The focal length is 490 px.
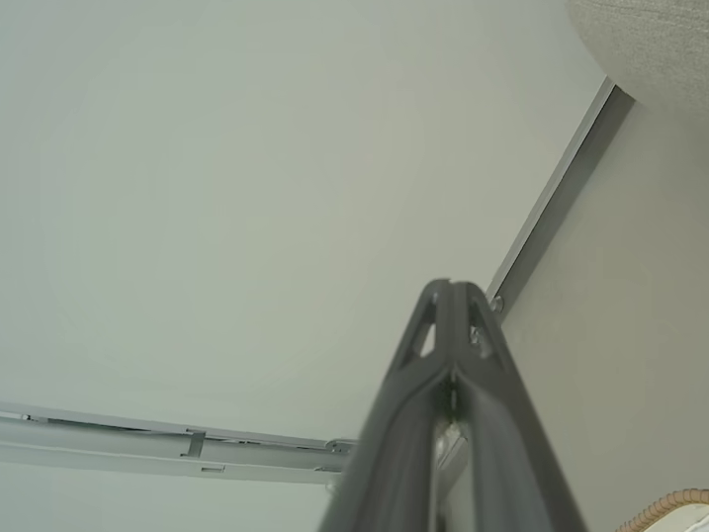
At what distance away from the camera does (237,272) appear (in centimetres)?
78.9

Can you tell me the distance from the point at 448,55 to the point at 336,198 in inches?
9.99

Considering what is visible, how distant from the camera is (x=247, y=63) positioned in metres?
0.624

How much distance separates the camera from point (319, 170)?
27.68 inches

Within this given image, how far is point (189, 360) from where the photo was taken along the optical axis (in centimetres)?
87.9

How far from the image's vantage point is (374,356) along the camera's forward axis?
0.903m

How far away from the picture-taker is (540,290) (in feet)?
2.685

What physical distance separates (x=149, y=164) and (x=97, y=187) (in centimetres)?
7.7

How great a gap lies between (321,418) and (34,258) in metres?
0.547

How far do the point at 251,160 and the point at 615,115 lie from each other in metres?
0.563

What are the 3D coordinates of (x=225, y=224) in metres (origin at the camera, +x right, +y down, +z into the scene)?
(-0.183, -0.060, 0.744)

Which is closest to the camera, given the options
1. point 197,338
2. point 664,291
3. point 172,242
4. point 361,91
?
point 664,291

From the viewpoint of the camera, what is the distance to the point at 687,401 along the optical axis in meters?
0.498

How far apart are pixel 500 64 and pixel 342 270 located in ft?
1.283

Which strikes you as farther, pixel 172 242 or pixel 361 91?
pixel 172 242

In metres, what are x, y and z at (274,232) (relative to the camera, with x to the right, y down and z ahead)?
(-0.117, -0.050, 0.755)

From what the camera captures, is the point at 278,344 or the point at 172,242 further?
the point at 278,344

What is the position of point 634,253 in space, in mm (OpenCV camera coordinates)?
(386, -16, 623)

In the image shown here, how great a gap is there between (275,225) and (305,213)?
0.048m

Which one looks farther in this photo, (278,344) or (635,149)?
(278,344)

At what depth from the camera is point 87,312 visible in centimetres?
81.2

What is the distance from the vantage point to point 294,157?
0.692 metres

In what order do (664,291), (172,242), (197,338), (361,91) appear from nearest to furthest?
(664,291) → (361,91) → (172,242) → (197,338)
